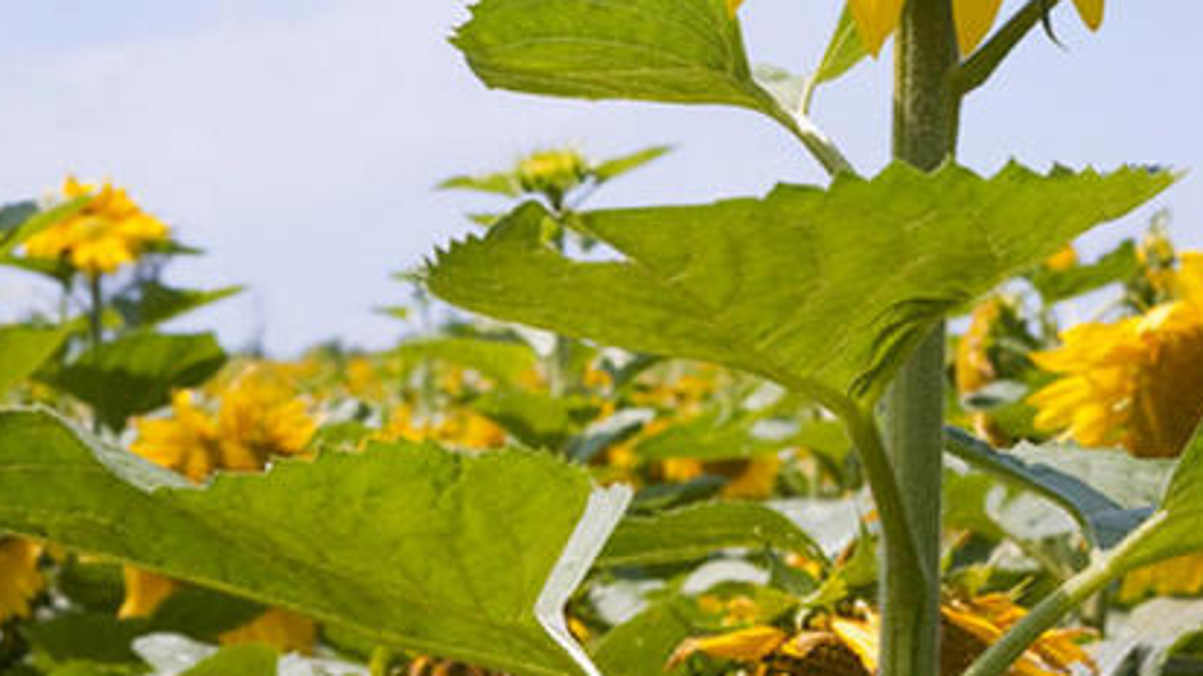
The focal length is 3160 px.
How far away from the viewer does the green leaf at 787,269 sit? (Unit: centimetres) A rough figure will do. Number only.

82

